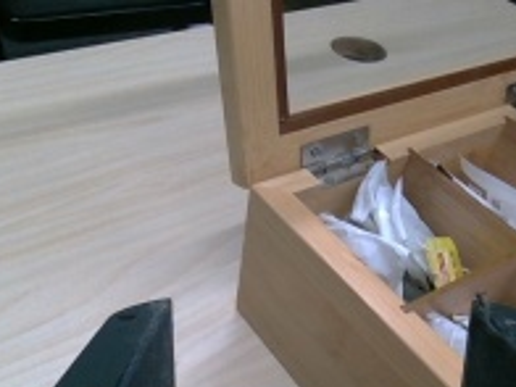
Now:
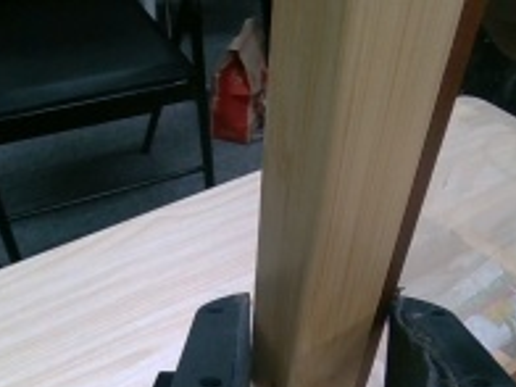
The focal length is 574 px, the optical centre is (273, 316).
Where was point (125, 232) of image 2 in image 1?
[143, 43]
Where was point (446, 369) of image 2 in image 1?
on the gripper
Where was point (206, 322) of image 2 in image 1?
on the gripper
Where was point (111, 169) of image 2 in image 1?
hidden
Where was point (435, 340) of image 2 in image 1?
on the gripper
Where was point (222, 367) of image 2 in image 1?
on the gripper
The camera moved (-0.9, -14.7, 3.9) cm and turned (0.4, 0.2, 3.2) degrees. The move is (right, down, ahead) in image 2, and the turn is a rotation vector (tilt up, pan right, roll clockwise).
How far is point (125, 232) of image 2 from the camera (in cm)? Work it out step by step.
Match in image 1: (143, 43)
Lens distortion: small
With the camera's turn undone = (143, 43) rotated by (-0.4, -0.2, -3.2) degrees = (126, 55)
Shift in y = 55 - 232 = -177 px
Pixels from centre = 55 - 316 = -261 px
Depth = (focal length × move down - pixels from centre × move ahead) / shift = (574 × (-14.7) - (-261) × 3.9) / (-177) = (-8437.8 - (-1017.9)) / (-177) = -7419.9 / (-177) = 41.9 cm
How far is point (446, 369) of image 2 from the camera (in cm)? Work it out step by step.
Match in image 1: it moves with the camera, so can't triangulate
Depth ≈ 8.1 cm
